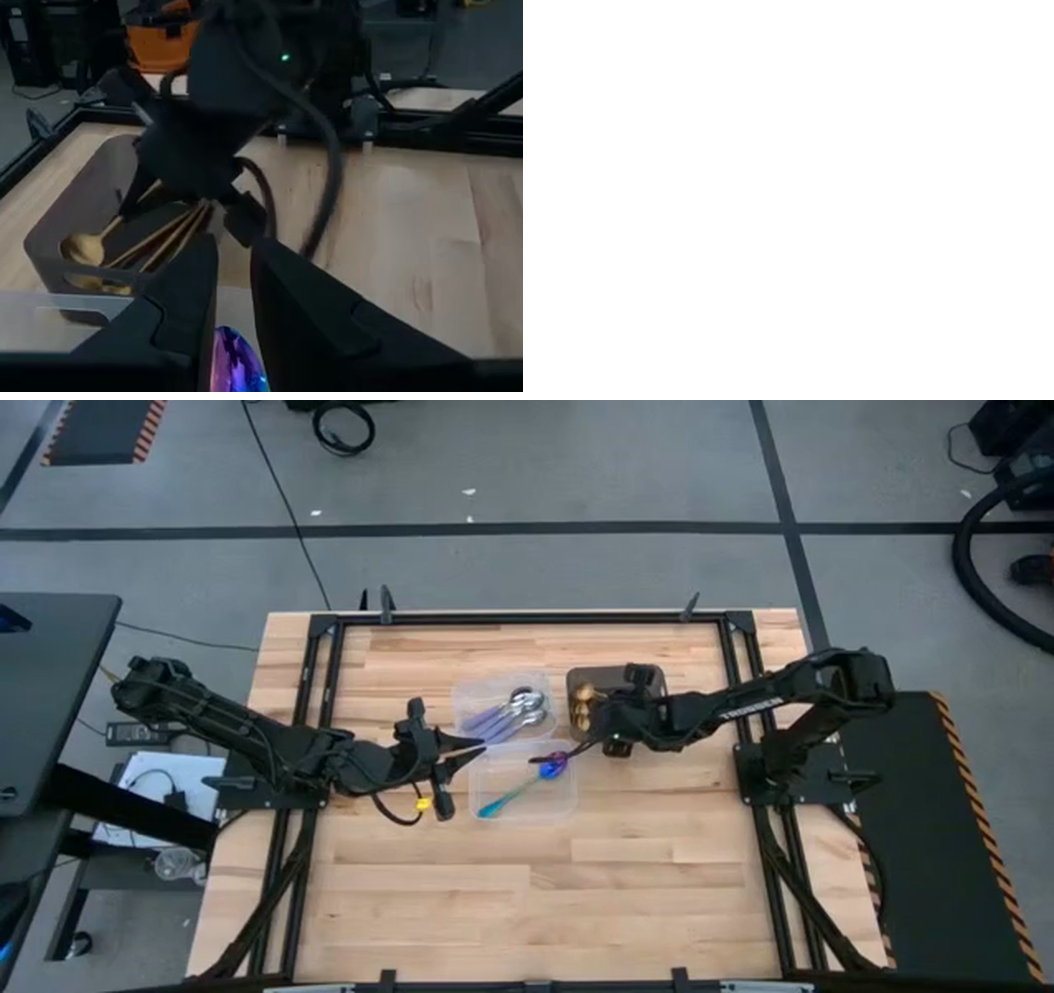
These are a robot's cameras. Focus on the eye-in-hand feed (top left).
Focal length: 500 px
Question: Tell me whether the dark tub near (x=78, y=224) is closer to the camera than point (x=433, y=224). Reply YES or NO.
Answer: YES

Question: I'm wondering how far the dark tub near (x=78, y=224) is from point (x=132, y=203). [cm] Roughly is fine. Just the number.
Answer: 7

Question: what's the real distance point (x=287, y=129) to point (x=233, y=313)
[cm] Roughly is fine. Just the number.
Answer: 30

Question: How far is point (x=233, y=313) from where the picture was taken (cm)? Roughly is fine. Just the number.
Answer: 43

